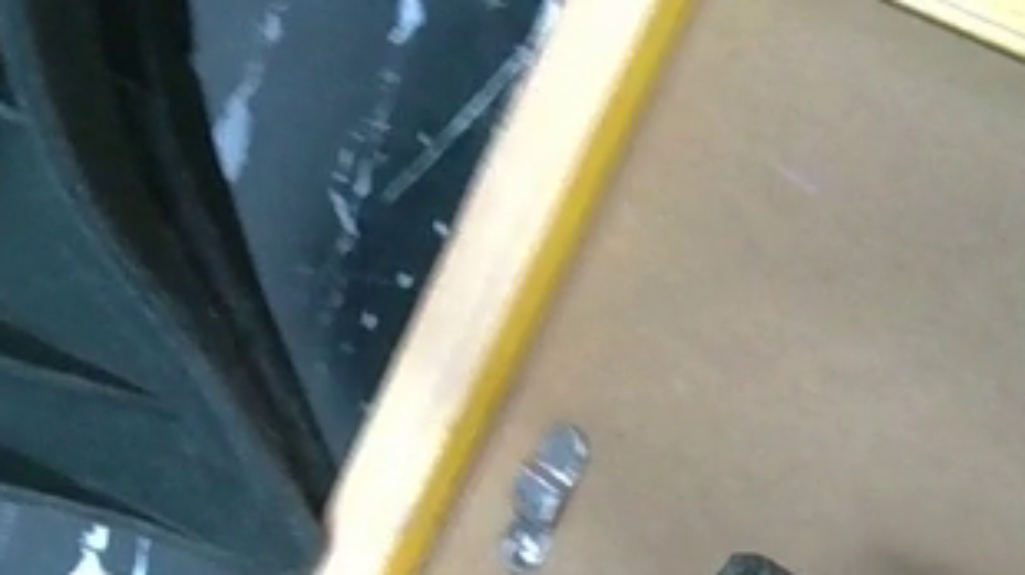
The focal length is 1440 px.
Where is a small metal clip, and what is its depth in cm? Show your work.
Location: (557, 464)
Opposite edges: (512, 568), (571, 428)
Span in the image = √((571 - 512)² + (568 - 428)²) = 152 px
Actual span ≈ 2.3 cm
Distance from the camera = focal length · actual span / span in the image = 1440 · 2.3 / 152 = 21.8 cm
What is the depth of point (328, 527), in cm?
22.7
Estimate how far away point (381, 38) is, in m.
0.25
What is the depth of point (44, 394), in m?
0.22
